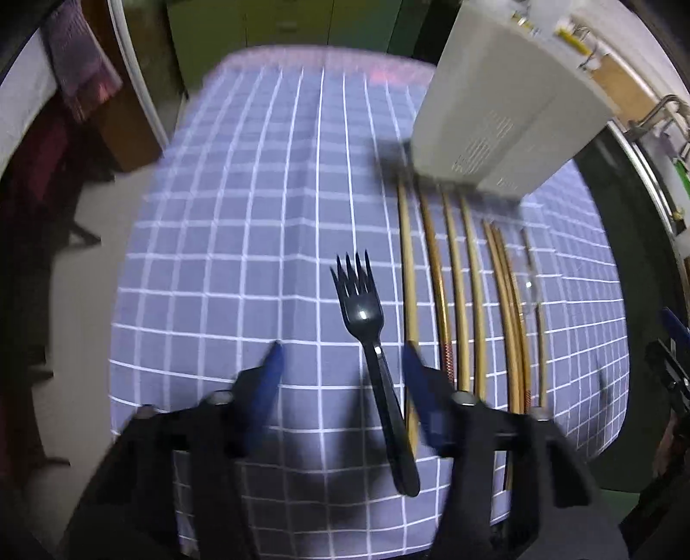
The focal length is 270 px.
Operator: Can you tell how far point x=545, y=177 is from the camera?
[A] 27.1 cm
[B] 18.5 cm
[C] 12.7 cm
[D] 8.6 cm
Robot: B
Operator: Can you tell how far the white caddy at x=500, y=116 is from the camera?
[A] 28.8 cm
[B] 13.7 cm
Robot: B
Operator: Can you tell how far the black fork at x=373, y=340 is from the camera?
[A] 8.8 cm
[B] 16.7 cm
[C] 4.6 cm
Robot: B
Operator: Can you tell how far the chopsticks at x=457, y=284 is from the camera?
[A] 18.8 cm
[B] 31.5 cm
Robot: A
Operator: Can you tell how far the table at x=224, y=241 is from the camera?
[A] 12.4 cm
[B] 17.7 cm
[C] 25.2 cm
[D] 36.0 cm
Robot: B
